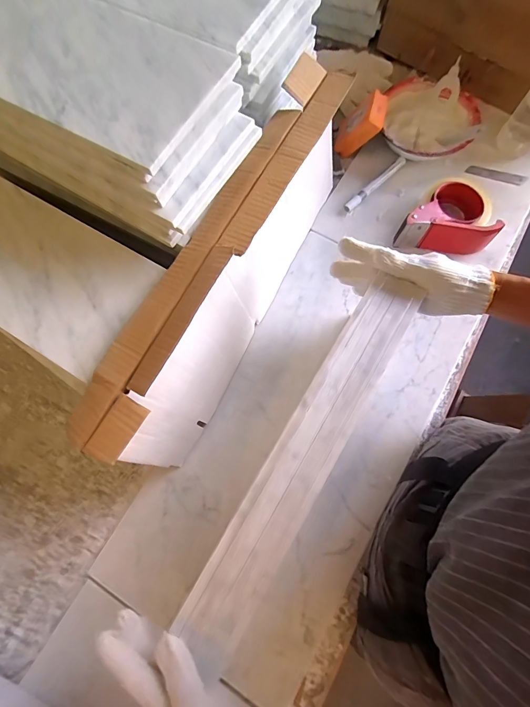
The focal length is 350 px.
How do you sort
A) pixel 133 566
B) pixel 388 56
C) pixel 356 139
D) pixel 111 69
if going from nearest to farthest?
pixel 111 69
pixel 133 566
pixel 356 139
pixel 388 56

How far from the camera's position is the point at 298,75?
0.461 meters

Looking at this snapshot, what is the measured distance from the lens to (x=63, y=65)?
1.186 ft

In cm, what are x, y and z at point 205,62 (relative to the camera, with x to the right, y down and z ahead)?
(-6.1, -29.8, 35.9)

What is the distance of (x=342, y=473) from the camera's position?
1.613ft

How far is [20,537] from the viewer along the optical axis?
49.4 centimetres

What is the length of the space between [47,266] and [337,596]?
55.1cm

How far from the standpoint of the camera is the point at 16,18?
1.243ft

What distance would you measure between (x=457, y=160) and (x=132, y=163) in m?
0.592

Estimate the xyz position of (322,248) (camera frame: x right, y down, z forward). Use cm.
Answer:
(10.1, -18.4, 61.5)

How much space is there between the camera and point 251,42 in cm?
41.9

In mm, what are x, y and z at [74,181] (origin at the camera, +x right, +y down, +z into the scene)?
(-229, -207, 423)

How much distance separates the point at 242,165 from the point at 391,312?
0.259 m

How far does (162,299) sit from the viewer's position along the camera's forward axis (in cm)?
37.8

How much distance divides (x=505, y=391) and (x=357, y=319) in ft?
3.756

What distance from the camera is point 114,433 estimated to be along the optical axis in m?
0.327

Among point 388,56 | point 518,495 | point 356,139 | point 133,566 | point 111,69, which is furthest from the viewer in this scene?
point 388,56

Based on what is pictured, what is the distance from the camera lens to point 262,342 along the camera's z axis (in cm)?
56.4

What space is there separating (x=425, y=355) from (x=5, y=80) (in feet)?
2.021

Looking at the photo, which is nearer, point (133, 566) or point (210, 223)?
point (210, 223)

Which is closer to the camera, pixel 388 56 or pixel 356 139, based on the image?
pixel 356 139

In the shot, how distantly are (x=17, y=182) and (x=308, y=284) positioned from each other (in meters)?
0.484
